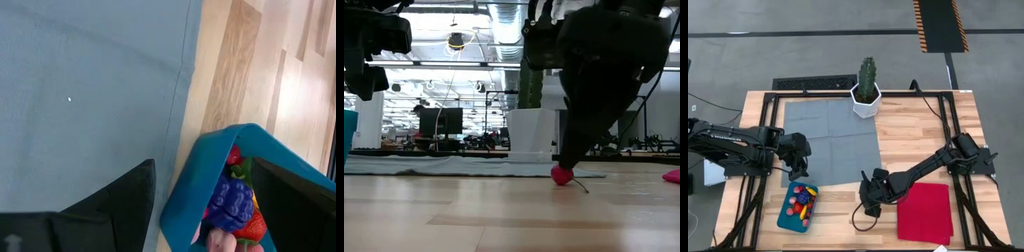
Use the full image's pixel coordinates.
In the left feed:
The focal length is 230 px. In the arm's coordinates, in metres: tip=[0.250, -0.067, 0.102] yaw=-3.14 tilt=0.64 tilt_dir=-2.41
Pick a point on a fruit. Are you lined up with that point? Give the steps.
Fruit: at (233, 203)
Spot straight below the gripper: (135, 155)
Error right in the image ~ 0.080 m
Error up in the image ~ -0.043 m
Image right, in the arm's axes = (cos(yaw), sin(yaw)) = (cos(-3.14), sin(-3.14)) = (-1.000, -0.002)
Image up, in the arm's axes = (-sin(yaw), cos(yaw)) = (0.002, -1.000)
Move = error right * image right + error up * image up = 0.080 * (-1.000, -0.002) + (-0.043) * (0.002, -1.000) = (-0.080, 0.043) m
Target = tip + move = (0.250, -0.067) + (-0.080, 0.043) = (0.170, -0.024) m
Length of the move = sqrt((-0.080)**2 + 0.043**2) = 0.091 m
Lined up (within 0.02 m)? 0.091 >= 0.02, so no
